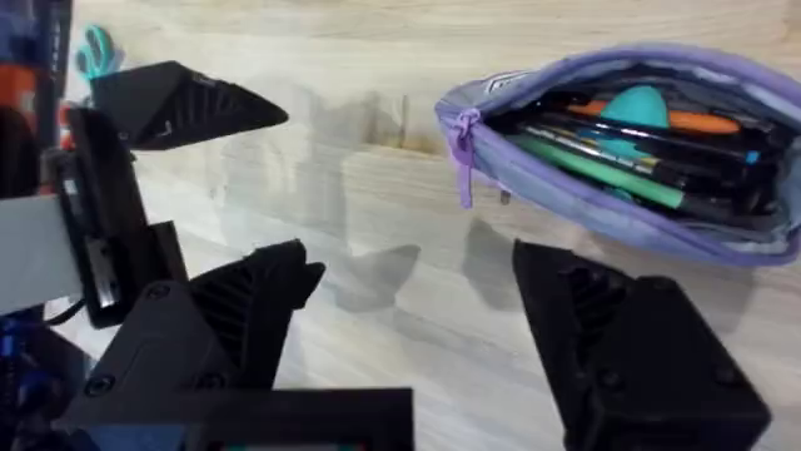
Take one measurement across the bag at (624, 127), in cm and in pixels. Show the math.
Actual span ≈ 9.5 cm
Edges: (609, 234), (637, 43)
Span in pixels = sqrt((637 - 609)^2 + (234 - 43)^2) = 193 px
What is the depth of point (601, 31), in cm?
31.9
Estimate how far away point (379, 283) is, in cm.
41.3
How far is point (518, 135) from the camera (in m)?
0.307
